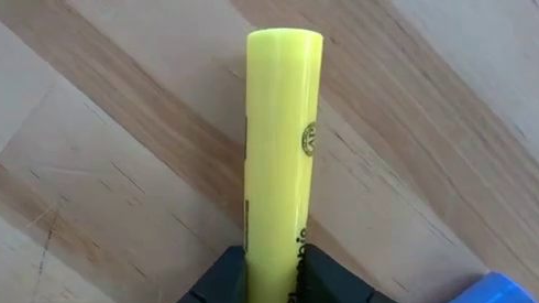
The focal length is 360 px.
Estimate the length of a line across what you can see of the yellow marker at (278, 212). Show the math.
Actual size ≈ 1.5 cm
Edge pixels: (244, 211), (306, 213)
Size in the image = √((306 - 244)² + (213 - 211)²) = 62 px
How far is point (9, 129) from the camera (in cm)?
8.9
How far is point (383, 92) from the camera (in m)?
0.092
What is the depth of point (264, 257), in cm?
8.7
